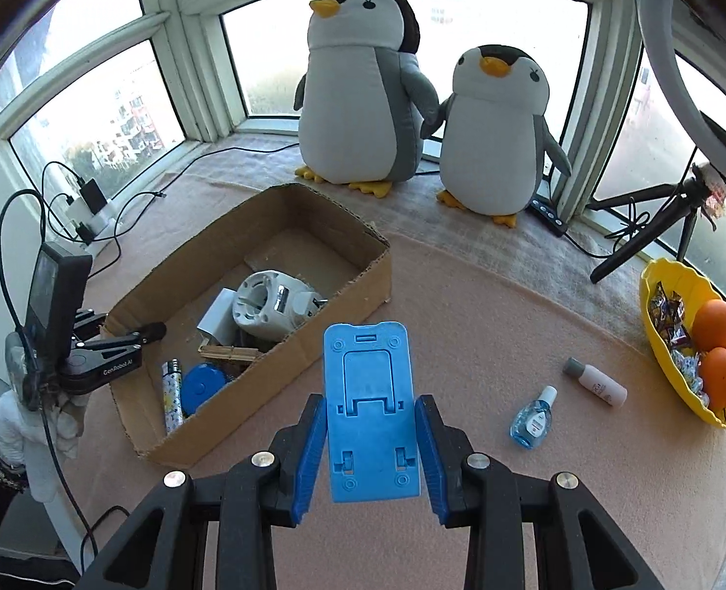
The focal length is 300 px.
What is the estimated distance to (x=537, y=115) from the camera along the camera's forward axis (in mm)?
233

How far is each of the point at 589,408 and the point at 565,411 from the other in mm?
29

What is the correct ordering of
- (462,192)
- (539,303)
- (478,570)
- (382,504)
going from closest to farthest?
(478,570) → (382,504) → (539,303) → (462,192)

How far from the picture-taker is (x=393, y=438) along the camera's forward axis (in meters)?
0.11

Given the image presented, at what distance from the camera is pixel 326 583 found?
0.14 metres

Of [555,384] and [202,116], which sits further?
[202,116]

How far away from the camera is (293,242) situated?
33.4 centimetres

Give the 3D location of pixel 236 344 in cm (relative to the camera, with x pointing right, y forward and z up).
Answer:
(-11.5, 25.5, -4.3)

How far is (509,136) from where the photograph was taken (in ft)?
0.84

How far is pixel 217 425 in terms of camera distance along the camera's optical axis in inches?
7.60

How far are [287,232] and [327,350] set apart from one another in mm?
252

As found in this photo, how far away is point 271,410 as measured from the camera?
232 millimetres

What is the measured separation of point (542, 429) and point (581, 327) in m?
0.13

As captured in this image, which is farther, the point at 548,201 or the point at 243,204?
the point at 548,201

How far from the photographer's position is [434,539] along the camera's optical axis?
0.532 ft

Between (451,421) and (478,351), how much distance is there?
67 mm

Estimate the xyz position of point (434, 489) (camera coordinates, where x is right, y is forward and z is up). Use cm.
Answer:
(2.1, 7.2, -5.5)

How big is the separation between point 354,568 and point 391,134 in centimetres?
43.3

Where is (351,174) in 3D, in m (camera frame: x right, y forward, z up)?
(-0.016, 0.382, 0.162)

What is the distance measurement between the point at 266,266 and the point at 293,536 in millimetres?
262

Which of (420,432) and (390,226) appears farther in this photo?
(390,226)

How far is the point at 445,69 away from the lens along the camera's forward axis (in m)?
0.32

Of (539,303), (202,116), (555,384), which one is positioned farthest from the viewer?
(202,116)
